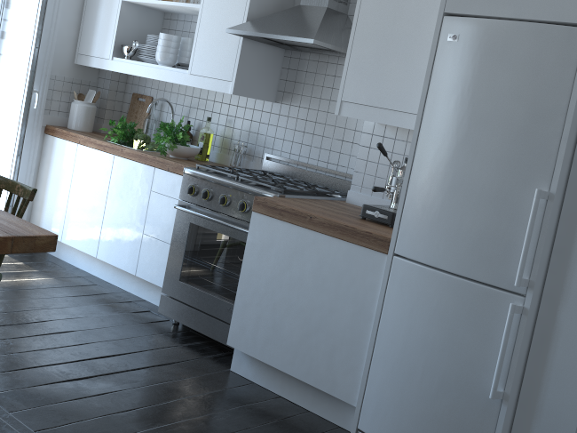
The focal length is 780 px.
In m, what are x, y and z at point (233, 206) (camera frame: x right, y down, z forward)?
(-0.29, -0.05, 4.06)

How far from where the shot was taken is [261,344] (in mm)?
3688

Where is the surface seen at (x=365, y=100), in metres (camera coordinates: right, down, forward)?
(0.37, -0.56, 3.71)

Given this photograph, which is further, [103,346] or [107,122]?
[107,122]

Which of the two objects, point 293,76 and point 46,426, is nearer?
point 46,426

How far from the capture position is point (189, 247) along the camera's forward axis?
14.0ft

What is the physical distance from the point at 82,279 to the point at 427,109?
2762 millimetres

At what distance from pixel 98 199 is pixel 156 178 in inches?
22.6

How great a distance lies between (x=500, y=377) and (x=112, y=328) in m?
2.11

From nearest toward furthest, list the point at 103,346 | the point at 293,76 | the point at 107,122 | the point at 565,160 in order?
the point at 565,160, the point at 103,346, the point at 293,76, the point at 107,122

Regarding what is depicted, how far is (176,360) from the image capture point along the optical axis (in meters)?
3.89

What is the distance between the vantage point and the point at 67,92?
215 inches

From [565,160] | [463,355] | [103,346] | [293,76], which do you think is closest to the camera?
[565,160]

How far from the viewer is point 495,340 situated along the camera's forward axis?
294 centimetres

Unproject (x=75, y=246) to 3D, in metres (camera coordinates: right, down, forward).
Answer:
(-1.40, 0.20, 5.16)

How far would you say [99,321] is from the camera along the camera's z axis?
4246mm

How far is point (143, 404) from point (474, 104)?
1815 mm

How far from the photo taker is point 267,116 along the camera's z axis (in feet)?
15.7

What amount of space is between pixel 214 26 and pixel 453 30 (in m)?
1.90

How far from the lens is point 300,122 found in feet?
15.2

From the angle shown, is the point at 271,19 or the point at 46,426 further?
the point at 271,19

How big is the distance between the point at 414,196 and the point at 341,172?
1292mm

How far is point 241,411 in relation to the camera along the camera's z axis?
11.2 feet
